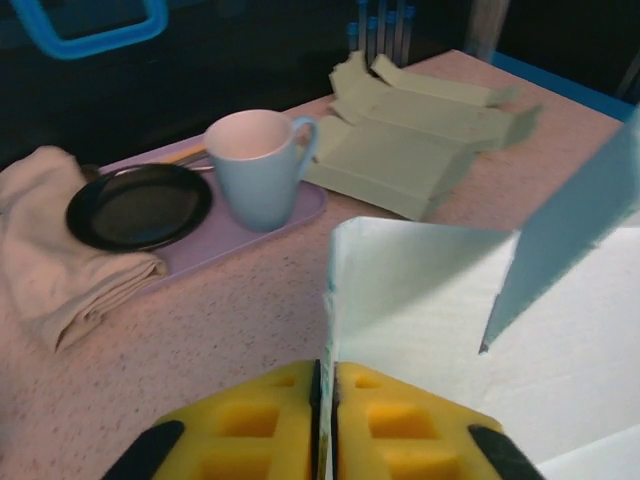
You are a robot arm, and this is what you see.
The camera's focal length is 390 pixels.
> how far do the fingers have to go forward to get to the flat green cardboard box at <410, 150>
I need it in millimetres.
approximately 429 mm
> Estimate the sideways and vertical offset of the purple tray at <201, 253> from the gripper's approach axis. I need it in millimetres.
left 127 mm; down 120 mm
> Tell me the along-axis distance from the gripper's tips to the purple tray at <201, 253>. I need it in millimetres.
approximately 277 mm
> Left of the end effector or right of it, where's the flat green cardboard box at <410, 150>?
right
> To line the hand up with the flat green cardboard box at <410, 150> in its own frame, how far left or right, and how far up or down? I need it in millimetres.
right 106 mm; down 52 mm
